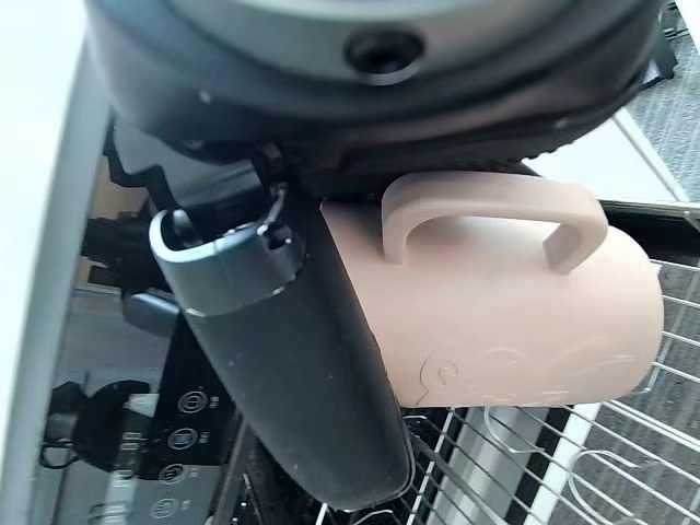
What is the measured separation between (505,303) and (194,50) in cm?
9.3

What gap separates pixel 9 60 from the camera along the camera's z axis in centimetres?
9.6

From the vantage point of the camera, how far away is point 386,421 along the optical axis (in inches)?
2.91

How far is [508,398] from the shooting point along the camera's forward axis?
10.5 cm

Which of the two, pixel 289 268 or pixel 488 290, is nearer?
pixel 289 268

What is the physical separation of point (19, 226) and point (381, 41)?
0.455 ft

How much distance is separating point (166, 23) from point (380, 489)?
9.5cm

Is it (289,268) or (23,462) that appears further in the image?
(23,462)

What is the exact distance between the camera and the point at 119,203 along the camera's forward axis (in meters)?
0.134

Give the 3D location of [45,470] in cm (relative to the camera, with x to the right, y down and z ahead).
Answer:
(-13.3, 8.6, 14.2)

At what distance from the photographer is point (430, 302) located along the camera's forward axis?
0.093 m

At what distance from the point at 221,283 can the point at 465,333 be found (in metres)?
0.071

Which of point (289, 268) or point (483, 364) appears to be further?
point (483, 364)

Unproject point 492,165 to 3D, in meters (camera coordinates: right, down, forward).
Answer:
(0.031, -0.024, 0.071)

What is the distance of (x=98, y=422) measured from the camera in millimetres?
151

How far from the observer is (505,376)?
0.334ft

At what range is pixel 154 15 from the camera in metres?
0.038
